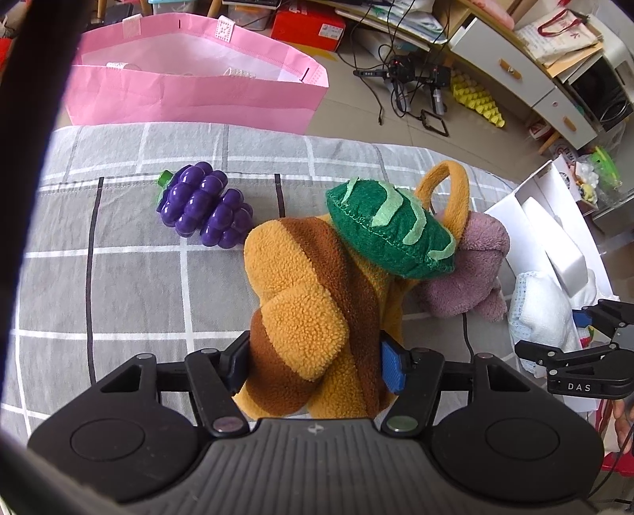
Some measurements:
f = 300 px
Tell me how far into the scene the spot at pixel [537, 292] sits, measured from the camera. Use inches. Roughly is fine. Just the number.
9
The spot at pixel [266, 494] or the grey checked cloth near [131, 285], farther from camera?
grey checked cloth near [131, 285]
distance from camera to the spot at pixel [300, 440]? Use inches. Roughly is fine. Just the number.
2
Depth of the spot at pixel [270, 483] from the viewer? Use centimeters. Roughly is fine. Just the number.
4
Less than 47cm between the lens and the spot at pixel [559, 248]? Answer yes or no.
Yes
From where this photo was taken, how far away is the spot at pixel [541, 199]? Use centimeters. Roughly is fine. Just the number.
37
